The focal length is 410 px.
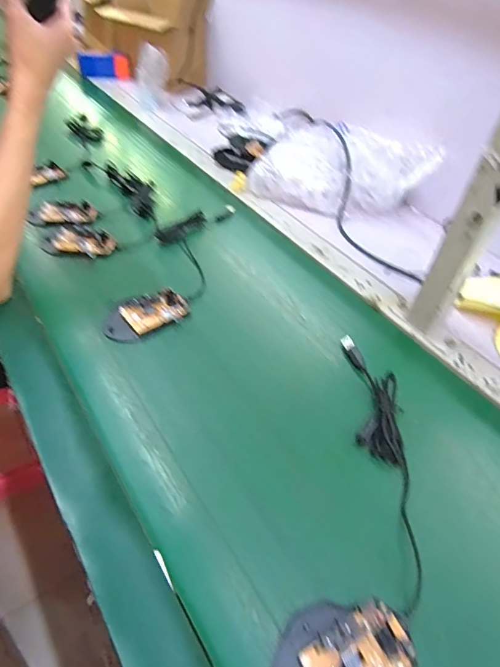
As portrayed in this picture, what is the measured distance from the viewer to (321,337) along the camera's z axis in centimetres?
53.6

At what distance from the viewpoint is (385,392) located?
46.1 cm

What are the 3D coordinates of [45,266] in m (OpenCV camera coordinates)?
(-0.288, -0.094, 0.584)

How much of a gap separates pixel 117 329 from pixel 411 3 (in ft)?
2.265

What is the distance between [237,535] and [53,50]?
58.6 cm

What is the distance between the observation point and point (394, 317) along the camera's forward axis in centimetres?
57.4

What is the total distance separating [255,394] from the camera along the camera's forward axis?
0.469 metres

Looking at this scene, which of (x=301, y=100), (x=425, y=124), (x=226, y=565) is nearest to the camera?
(x=226, y=565)

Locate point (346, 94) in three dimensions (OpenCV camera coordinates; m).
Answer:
(0.192, -0.477, 0.826)

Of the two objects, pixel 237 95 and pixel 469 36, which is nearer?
pixel 469 36

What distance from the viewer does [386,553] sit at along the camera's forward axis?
1.155 ft

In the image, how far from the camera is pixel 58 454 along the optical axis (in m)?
0.389

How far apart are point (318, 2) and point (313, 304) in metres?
0.591

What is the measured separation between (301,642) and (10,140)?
573mm

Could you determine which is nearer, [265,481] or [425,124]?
[265,481]

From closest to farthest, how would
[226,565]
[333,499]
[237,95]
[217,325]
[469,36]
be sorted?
[226,565] → [333,499] → [217,325] → [469,36] → [237,95]

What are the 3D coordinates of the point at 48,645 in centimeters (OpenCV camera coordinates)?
(-43.1, 66.7, 88.9)

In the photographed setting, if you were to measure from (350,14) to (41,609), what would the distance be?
53.43 inches

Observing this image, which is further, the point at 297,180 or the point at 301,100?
the point at 301,100

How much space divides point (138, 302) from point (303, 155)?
0.431 metres

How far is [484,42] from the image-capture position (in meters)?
0.657

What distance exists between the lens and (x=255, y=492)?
39.6 centimetres

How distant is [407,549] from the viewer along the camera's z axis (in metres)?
0.356
